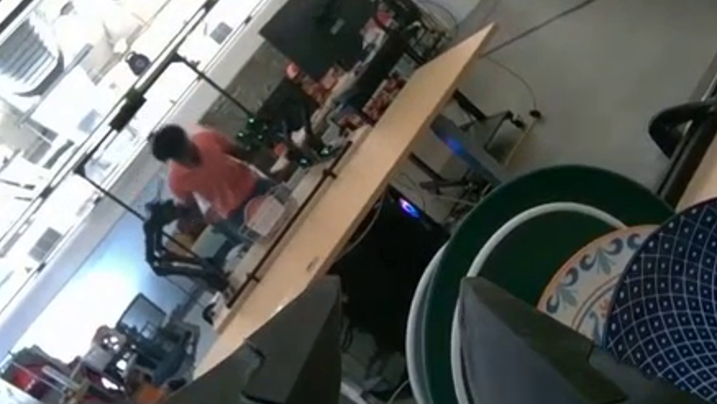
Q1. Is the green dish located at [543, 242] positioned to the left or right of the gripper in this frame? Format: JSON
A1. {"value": "right"}

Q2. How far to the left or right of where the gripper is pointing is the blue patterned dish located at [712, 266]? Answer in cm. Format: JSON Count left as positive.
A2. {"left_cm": -17.9}

